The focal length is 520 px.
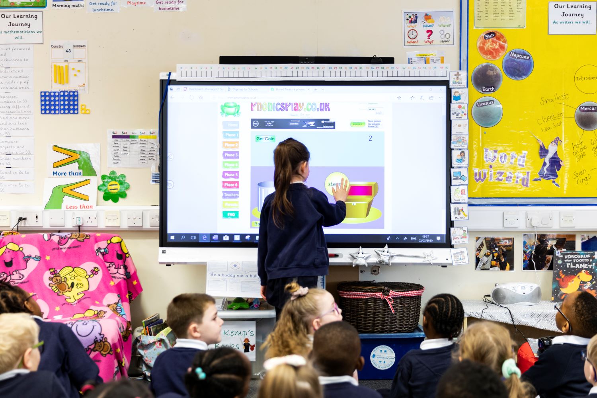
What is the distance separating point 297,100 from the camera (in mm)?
2820

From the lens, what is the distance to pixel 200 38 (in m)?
3.04

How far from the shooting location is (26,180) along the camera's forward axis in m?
3.06

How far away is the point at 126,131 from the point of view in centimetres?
304

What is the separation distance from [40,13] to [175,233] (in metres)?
1.54

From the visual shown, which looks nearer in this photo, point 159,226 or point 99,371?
point 99,371

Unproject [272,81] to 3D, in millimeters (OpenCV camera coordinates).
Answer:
(-138, -631, 2809)

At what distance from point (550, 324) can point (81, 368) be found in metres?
2.22

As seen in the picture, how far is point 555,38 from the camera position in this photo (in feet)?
9.86

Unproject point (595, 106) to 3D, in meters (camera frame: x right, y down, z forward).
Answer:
(1.71, -0.53, 3.01)

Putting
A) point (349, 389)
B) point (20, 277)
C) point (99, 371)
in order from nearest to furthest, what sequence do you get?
point (349, 389)
point (99, 371)
point (20, 277)

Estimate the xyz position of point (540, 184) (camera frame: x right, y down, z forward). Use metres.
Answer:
(1.40, -0.08, 3.03)

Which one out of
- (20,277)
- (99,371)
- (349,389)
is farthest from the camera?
(20,277)

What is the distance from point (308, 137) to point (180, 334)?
1353 mm

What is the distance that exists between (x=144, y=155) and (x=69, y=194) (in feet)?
1.61

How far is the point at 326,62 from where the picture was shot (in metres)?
2.90

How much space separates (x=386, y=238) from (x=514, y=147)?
37.2 inches

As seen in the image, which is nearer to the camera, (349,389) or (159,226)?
(349,389)

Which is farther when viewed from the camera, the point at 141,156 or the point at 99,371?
the point at 141,156

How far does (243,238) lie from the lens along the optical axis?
9.24 feet

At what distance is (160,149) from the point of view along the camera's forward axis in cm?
279

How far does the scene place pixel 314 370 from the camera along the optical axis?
4.05 feet

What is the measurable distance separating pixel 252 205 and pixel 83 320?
39.4 inches
